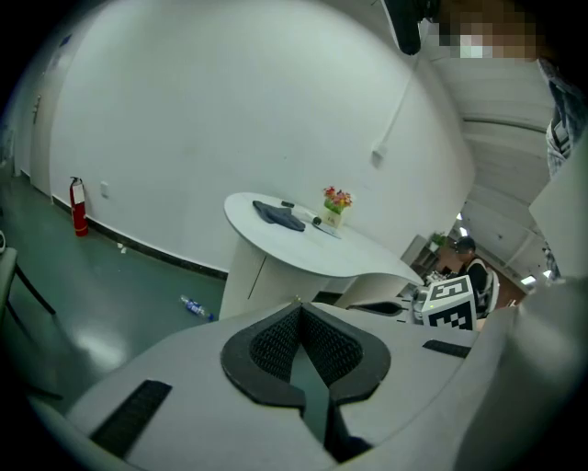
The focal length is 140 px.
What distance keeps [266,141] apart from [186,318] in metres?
1.10

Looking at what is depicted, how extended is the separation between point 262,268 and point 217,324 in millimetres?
320

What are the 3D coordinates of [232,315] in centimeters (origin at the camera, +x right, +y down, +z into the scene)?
(-28.2, 35.8, 53.8)

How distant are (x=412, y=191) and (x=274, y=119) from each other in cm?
117.8

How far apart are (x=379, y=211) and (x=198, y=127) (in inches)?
50.52

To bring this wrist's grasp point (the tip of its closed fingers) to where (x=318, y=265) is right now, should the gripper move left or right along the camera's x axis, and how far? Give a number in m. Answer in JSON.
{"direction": "right", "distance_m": 0.041}

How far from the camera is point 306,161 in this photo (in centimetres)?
72.7

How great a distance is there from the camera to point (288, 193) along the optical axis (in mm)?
792

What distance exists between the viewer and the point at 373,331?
0.06 m

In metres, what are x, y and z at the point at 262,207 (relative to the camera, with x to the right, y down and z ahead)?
(-0.102, -0.082, 0.407)

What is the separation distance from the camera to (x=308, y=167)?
29.33 inches

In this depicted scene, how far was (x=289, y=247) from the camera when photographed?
31.8cm

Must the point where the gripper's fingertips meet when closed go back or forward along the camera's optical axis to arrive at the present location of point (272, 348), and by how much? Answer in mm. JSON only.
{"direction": "back", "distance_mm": 41}

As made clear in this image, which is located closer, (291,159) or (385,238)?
(291,159)

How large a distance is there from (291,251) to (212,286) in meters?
0.92

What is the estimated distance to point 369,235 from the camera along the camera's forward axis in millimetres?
1050

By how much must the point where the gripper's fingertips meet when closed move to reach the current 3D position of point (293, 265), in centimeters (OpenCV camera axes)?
(-1.3, 0.6, 15.6)

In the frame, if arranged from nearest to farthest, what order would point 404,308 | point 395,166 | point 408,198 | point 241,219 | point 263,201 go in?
point 404,308
point 241,219
point 263,201
point 395,166
point 408,198

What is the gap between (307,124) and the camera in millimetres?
633

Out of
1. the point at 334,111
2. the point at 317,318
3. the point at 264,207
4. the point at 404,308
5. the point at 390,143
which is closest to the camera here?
the point at 317,318

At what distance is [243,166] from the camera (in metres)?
0.68

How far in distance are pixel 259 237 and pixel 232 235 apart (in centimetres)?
64.1

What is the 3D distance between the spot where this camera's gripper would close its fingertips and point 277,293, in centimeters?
32.0

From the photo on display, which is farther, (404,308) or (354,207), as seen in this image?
(354,207)

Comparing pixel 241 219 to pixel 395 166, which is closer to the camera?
pixel 241 219

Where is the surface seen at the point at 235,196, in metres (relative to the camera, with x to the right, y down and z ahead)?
(-0.214, -0.135, 0.459)

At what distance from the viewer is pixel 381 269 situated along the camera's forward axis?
496mm
